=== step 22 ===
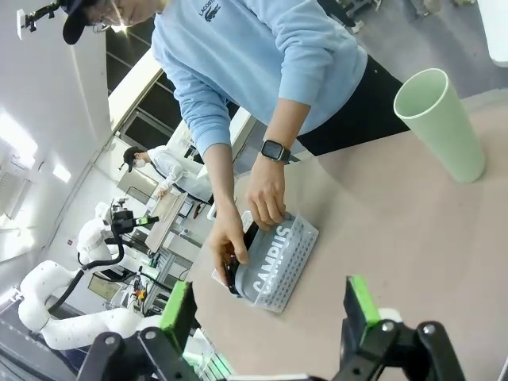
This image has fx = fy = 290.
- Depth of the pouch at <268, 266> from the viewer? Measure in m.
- ~0.57 meters
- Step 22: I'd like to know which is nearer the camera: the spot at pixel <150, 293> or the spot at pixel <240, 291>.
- The spot at pixel <240, 291>
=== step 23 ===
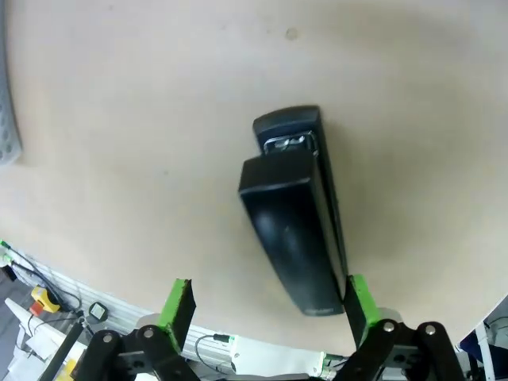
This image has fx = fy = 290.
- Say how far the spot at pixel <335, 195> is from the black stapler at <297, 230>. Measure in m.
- ~0.05 meters
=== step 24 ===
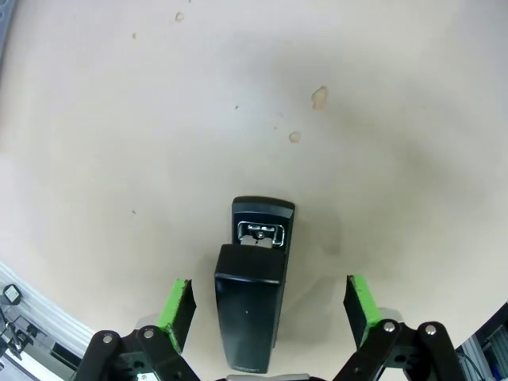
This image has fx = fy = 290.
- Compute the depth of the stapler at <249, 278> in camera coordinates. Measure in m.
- ~0.11 meters
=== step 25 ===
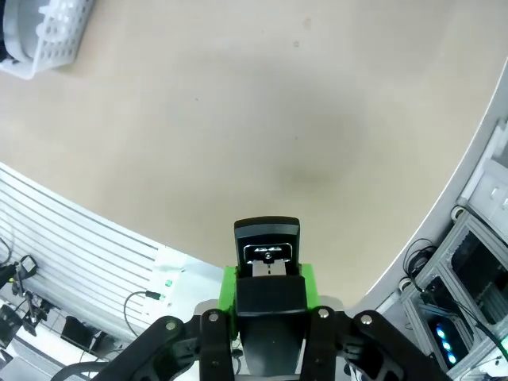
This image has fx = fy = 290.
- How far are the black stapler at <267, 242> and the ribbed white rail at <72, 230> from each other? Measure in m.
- ~0.53 meters
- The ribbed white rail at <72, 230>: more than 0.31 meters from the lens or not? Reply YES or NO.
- YES
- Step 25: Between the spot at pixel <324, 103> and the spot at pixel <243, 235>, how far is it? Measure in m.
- ~0.17 meters
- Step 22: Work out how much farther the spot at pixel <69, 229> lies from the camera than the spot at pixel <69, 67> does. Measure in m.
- ~2.49 meters
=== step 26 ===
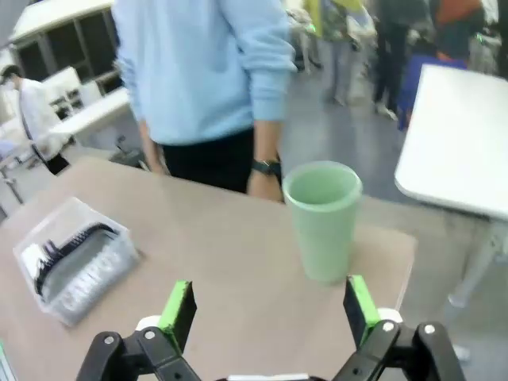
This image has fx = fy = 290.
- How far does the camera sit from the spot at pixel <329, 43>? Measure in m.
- ~2.70 meters
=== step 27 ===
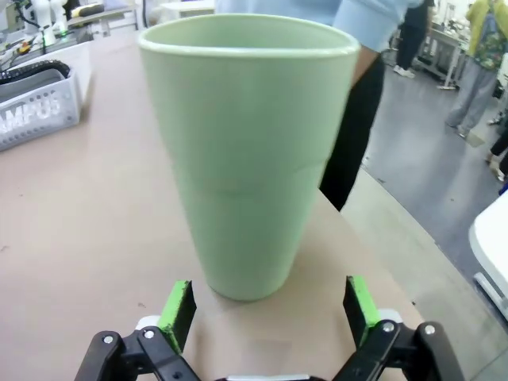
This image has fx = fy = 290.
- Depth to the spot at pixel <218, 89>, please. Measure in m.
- ~0.07 meters
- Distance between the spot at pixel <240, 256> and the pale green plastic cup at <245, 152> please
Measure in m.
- ~0.07 meters
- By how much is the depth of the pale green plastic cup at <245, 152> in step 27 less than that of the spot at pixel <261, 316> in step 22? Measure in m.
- 0.52 meters
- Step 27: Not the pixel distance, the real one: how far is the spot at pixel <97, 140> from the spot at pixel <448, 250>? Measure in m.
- ~1.63 meters
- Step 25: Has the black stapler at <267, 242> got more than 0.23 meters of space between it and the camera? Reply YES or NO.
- NO
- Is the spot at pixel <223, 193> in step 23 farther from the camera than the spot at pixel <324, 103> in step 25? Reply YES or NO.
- NO
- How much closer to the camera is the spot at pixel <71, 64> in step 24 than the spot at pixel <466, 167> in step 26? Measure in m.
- 0.37 meters
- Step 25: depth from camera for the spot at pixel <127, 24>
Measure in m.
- ~0.23 meters
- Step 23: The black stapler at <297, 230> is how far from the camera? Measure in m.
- ~0.10 meters
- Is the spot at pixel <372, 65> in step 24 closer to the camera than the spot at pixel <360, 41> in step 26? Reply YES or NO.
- YES
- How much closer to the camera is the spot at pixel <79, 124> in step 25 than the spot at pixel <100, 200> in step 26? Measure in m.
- 0.44 meters
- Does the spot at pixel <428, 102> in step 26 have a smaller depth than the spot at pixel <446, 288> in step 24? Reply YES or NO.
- NO
